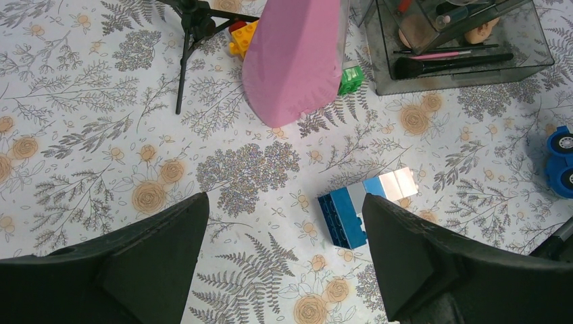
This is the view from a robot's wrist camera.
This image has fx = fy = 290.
end effector to the pink pencil axial:
0.313 metres.
Euclidean distance to the fluffy black brush from fingertips:
0.349 metres.
the pink pencil left-right offset:
Right: 0.236 metres.
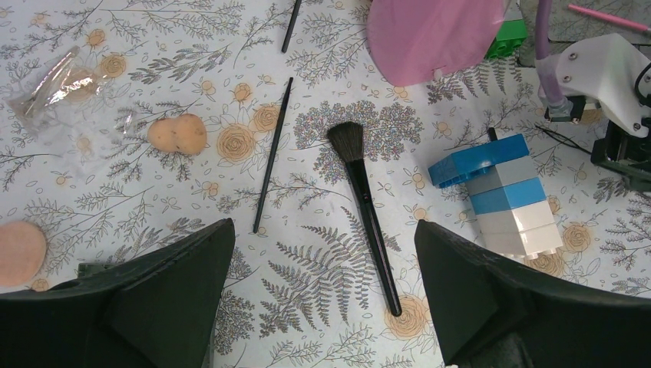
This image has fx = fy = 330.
end effector to the thin black pencil @ (285, 97) axial:
0.210 metres.
Euclidean distance to the pink pencil @ (622, 22) from fingertips:
0.430 metres.
the thin black pencil @ (285, 97) left-right offset:
Left: 0.041 metres.
